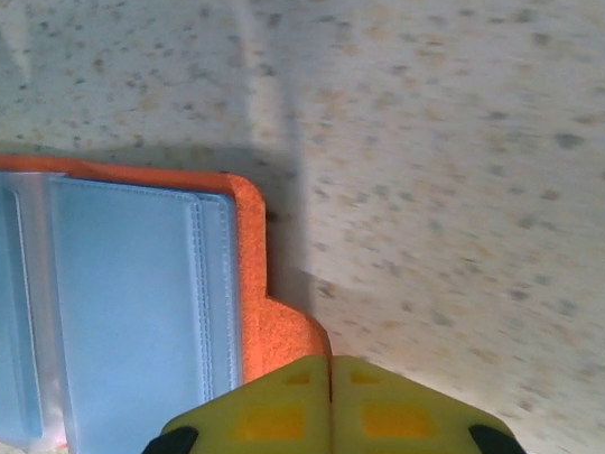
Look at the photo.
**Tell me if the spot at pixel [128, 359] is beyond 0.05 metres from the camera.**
yes

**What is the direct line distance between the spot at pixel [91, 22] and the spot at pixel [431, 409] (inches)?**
5.2 inches

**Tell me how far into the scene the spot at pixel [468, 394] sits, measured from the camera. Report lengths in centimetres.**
10.5 centimetres

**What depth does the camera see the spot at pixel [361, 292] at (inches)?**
4.4 inches

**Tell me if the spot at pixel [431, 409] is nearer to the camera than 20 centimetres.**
yes

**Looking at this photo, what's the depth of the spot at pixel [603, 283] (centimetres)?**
8.9 centimetres

